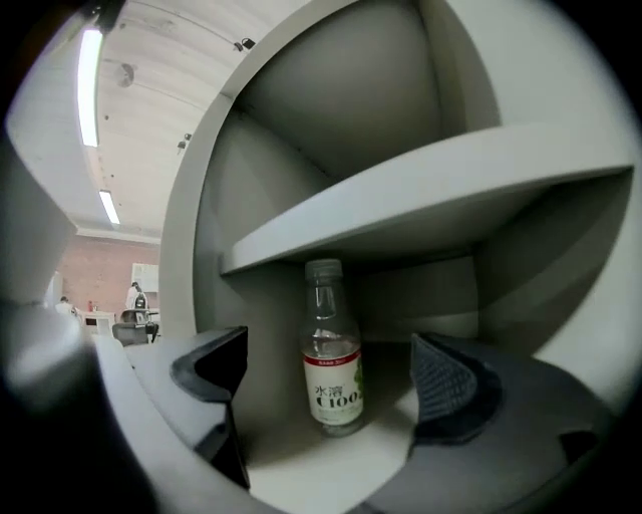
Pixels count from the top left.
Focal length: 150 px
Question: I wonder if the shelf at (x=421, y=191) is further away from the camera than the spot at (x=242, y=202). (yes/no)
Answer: no

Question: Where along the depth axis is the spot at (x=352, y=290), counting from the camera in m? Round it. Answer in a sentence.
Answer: The spot at (x=352, y=290) lies at roughly 0.40 m from the camera.

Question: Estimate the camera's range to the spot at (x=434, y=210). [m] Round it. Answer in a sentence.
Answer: The spot at (x=434, y=210) lies at roughly 0.05 m from the camera.

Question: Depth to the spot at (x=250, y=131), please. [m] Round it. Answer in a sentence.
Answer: Measured from the camera, the spot at (x=250, y=131) is 0.17 m away.

